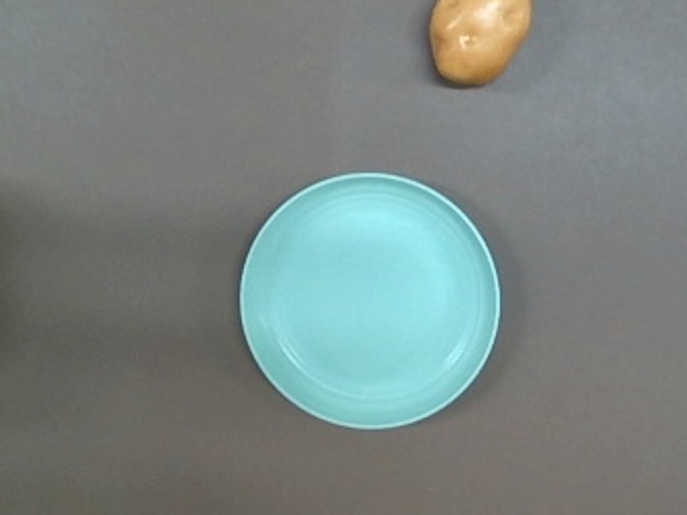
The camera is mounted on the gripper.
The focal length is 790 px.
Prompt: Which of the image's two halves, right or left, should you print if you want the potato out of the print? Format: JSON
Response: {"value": "left"}

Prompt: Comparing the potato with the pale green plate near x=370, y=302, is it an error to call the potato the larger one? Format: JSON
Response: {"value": "yes"}

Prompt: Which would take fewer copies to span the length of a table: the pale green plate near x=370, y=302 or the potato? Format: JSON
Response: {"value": "the pale green plate"}

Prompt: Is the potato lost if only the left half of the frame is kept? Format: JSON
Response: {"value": "yes"}

